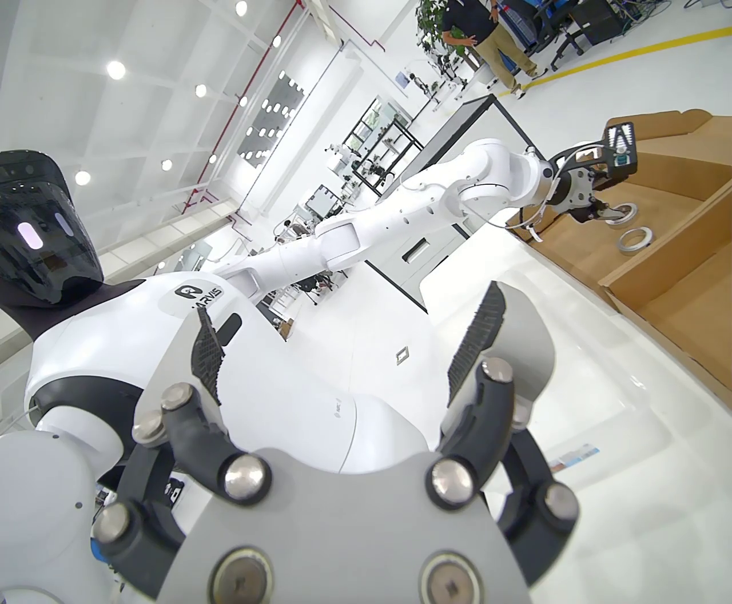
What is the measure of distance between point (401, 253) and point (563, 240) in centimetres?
63.5

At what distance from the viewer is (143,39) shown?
307.9 centimetres

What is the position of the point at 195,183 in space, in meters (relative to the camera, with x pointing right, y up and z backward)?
(-3.193, 2.341, -5.692)

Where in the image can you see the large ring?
(635,239)

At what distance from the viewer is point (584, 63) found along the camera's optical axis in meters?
2.395

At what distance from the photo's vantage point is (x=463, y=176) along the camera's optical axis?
409mm

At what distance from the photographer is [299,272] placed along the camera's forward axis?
1.816ft

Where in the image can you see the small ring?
(631,216)

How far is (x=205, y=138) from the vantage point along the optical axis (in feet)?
16.851

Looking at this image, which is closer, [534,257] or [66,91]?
[534,257]

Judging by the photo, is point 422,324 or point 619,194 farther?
point 422,324

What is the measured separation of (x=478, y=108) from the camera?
86.4 cm

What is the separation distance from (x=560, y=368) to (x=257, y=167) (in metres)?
6.435

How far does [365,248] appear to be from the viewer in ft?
1.702

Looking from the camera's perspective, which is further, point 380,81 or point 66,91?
point 380,81

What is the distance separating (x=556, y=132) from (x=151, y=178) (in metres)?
5.821

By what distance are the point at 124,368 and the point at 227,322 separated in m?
0.131

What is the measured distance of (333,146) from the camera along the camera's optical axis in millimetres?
5230

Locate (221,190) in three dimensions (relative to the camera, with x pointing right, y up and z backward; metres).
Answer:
(-2.768, 2.281, -5.937)
